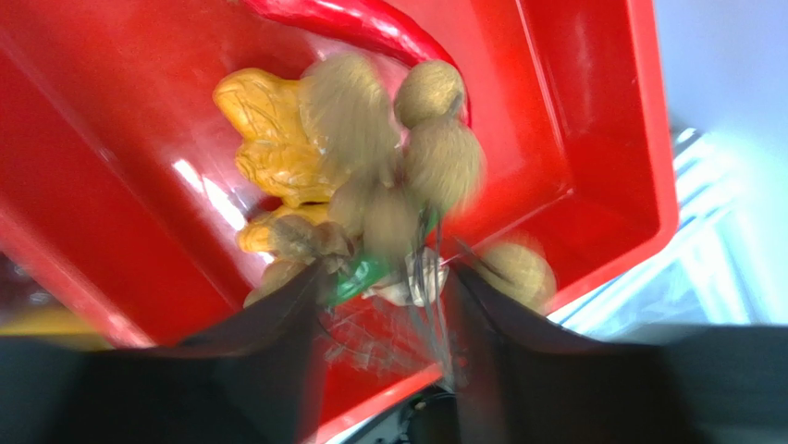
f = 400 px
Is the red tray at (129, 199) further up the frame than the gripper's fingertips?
yes
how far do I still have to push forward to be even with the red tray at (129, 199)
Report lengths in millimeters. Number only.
71
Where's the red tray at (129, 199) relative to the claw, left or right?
left
